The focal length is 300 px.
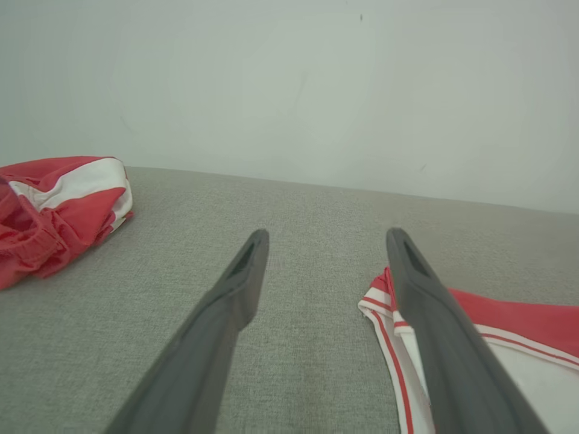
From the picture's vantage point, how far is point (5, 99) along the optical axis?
1.888ft

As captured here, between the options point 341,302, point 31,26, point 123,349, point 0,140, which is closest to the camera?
point 123,349

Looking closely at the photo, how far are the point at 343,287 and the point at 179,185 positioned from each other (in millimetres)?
272

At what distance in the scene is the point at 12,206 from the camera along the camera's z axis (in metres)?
0.26

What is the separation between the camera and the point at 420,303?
0.245 feet

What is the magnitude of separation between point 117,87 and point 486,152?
72.3cm

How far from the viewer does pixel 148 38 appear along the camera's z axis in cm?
51.9

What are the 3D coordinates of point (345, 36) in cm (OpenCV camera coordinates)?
(9.5, -30.7, 49.7)

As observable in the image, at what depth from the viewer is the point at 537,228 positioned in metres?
0.38

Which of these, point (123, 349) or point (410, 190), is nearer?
point (123, 349)

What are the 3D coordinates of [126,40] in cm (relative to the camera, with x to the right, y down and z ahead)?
(-27.1, -29.5, 52.1)

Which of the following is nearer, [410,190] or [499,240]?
[499,240]

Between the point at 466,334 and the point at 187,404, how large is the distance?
6.1cm

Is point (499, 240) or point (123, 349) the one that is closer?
point (123, 349)

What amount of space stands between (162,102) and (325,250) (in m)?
0.45

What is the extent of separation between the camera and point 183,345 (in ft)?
0.22

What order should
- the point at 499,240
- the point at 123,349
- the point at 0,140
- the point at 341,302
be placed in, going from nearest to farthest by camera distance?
1. the point at 123,349
2. the point at 341,302
3. the point at 499,240
4. the point at 0,140

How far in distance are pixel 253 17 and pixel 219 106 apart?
0.516ft

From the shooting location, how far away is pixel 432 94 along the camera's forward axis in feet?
1.74

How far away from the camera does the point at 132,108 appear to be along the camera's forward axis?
1.882 ft

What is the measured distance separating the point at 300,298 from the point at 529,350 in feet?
0.60

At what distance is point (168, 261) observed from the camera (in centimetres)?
27.2

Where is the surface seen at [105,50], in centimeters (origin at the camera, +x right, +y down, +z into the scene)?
(-30.9, -28.2, 53.0)
